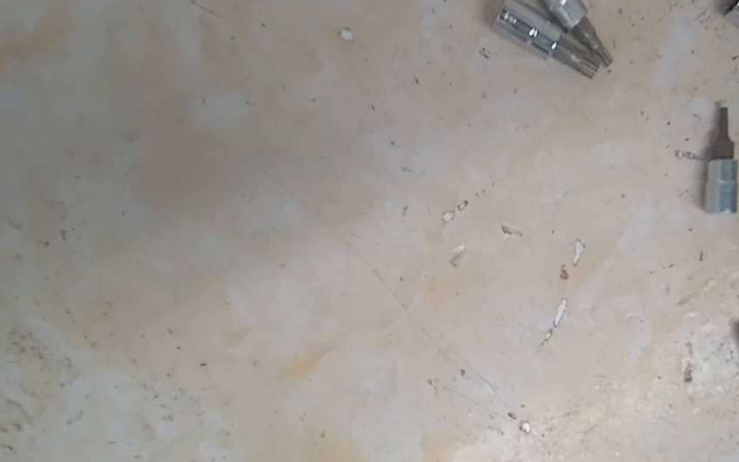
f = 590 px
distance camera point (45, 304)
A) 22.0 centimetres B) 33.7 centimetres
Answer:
A)
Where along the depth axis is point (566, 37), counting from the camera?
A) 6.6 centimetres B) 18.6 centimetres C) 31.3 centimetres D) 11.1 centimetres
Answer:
B)
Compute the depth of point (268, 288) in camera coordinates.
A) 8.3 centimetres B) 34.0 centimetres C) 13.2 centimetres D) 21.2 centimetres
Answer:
D)
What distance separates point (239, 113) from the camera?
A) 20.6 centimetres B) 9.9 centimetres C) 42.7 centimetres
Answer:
A)
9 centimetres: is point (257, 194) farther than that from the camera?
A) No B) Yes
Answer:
B)
